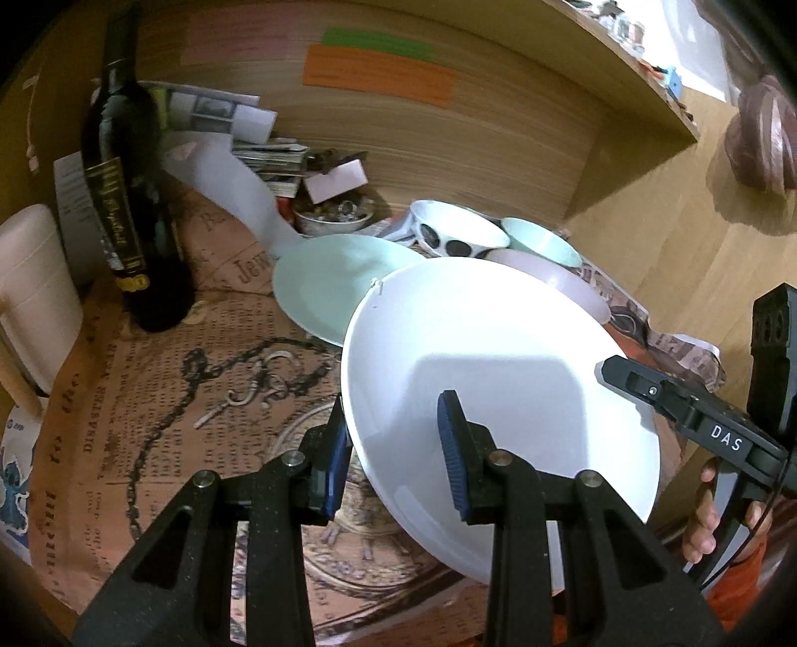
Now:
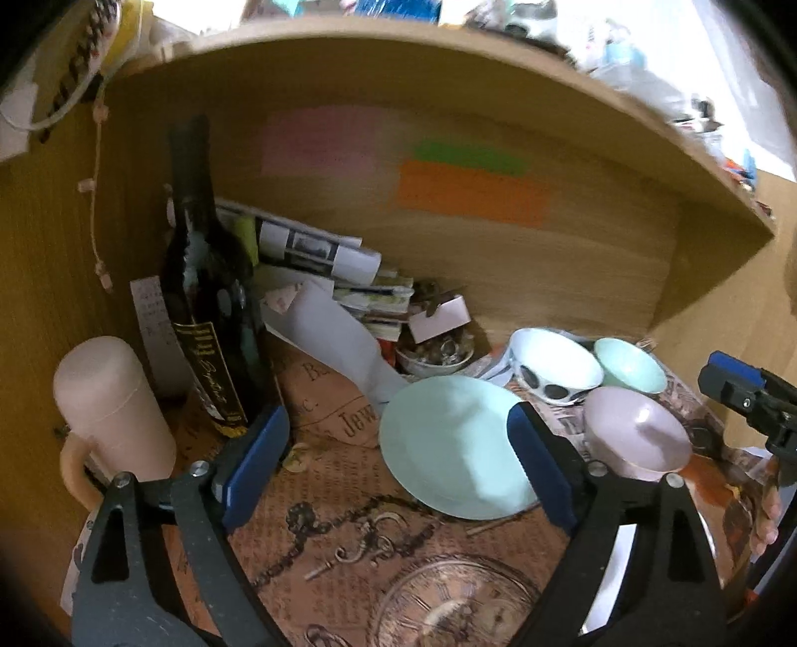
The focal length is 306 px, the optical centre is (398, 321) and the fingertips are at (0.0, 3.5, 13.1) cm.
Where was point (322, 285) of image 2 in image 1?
[221, 139]
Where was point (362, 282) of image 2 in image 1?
[260, 139]
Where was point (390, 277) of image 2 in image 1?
[290, 142]
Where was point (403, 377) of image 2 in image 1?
[300, 235]
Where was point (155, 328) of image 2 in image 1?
[72, 206]
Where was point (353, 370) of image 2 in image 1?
[249, 218]
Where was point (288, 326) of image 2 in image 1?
[188, 173]
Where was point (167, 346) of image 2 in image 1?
[81, 223]
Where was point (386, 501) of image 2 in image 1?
[279, 342]
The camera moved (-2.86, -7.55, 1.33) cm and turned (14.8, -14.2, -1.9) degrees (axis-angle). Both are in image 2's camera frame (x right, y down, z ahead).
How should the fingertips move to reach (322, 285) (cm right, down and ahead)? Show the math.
In image 1: (221, 139)
Lens distortion: too large to triangulate
Depth ≈ 26.4 cm
Right of the camera ≈ -6.8 cm
Down from the camera ≈ -3.2 cm
Offset = (right, down, depth) - fingertips = (-6.8, -3.2, 26.4) - (0.0, 3.5, 13.1) = (-6.8, -6.7, 13.3) cm
Is that point where the fingertips would close? no
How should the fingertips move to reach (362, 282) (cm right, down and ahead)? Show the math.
In image 1: (260, 139)
Lens distortion: too large to triangulate
Depth ≈ 27.8 cm
Right of the camera = (x - centre x) * depth / focal length = (362 - 398) * 27.8 / 306 = -3.3 cm
Down from the camera = (y - centre y) * depth / focal length = (282 - 321) * 27.8 / 306 = -3.5 cm
Offset = (right, down, depth) - fingertips = (-3.3, -3.5, 27.8) - (0.0, 3.5, 13.1) = (-3.3, -7.0, 14.7) cm
Is that point where the fingertips would close? no
